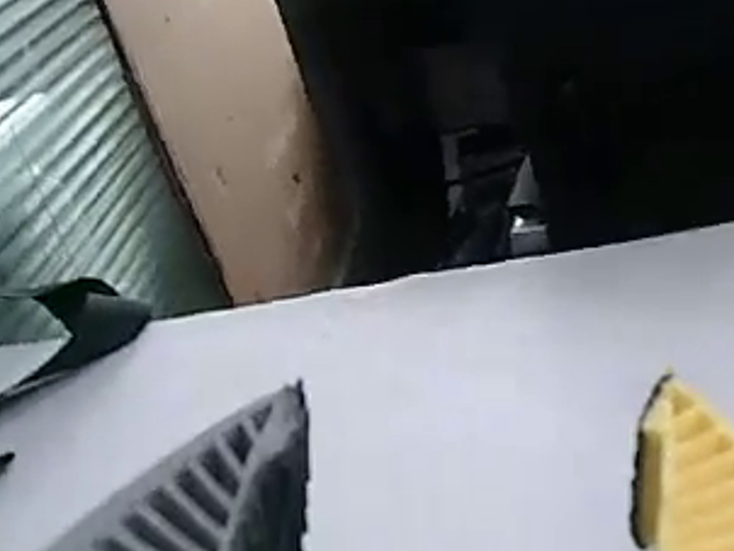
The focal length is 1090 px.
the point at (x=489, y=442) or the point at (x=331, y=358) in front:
The point at (x=489, y=442)
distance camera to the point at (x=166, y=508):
99 mm
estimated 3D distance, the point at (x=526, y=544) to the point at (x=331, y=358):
205 mm
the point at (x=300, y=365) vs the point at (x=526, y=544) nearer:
The point at (x=526, y=544)
